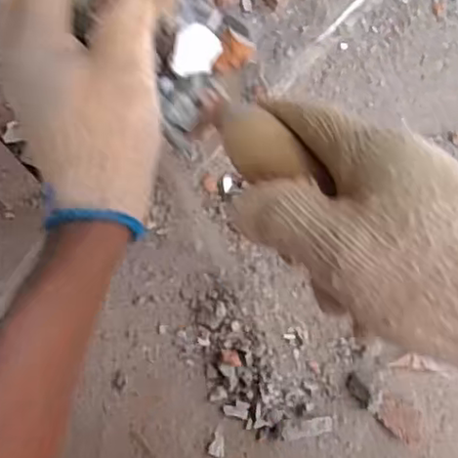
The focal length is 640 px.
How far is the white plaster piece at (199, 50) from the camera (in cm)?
35.0
